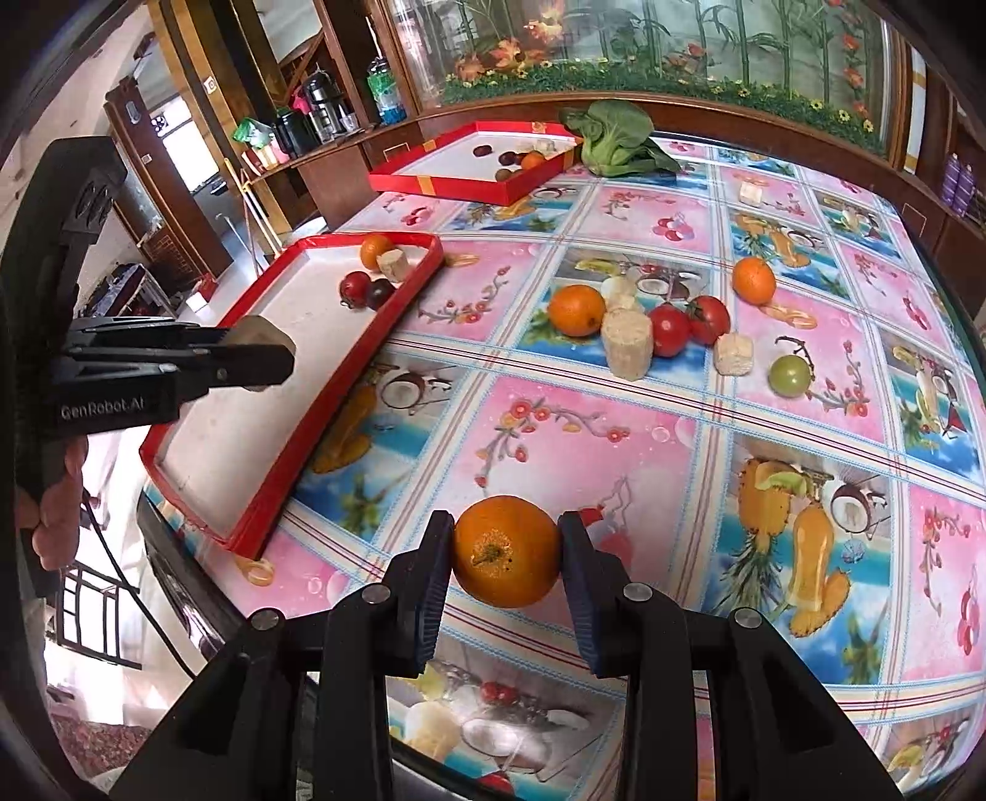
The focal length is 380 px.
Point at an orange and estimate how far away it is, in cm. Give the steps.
Pixel: (508, 546)
Endpoints: (453, 551), (560, 551)
Size in the image = 560 - 453 = 107 px
Actual size ≈ 3.0 cm
Distance = focal length · actual size / size in the image = 380 · 3.0 / 107 = 10.7 cm
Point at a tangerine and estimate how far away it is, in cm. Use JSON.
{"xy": [755, 282], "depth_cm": 21.3}
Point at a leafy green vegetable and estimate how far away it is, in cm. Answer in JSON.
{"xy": [617, 129], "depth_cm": 32.8}
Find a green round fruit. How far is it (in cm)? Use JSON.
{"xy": [789, 376], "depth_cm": 17.5}
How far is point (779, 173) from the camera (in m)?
0.347
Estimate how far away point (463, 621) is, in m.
0.160
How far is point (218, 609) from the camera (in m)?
0.171
